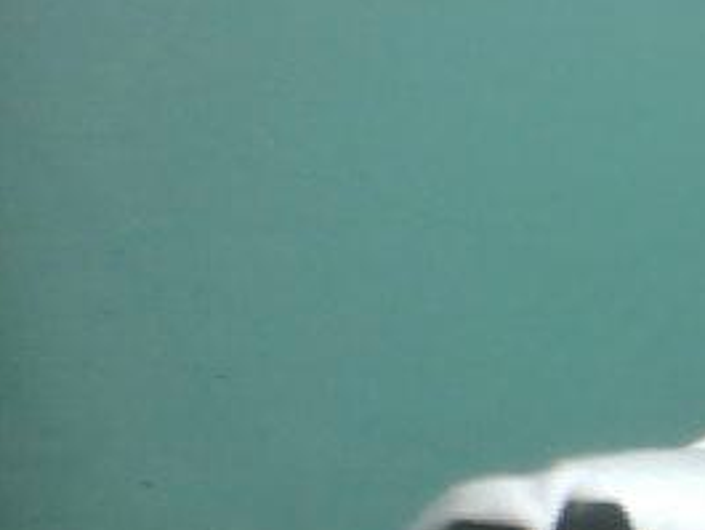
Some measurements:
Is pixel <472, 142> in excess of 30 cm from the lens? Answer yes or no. yes
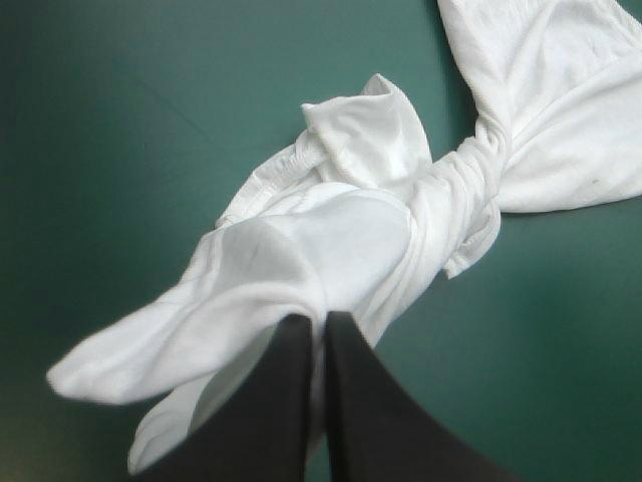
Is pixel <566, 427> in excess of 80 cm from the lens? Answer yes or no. no
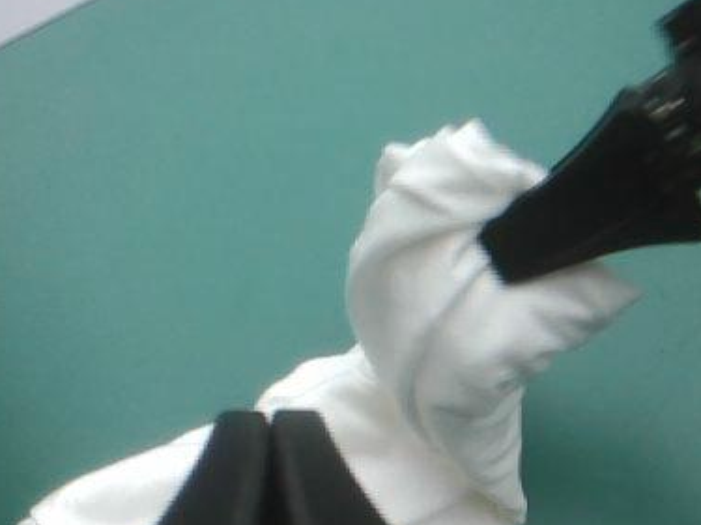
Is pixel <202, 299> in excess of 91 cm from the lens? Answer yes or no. no
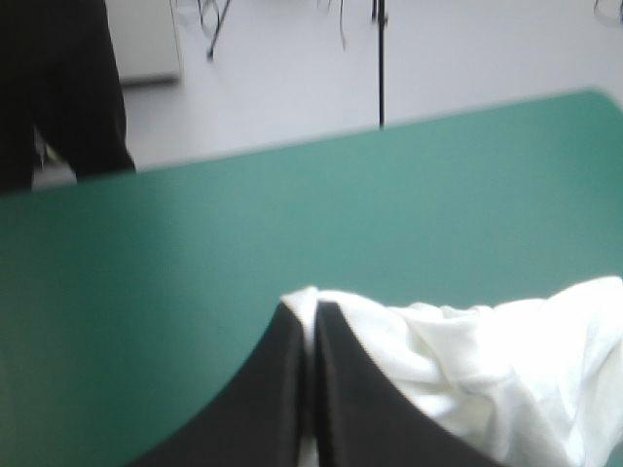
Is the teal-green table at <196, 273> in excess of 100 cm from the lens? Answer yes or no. no
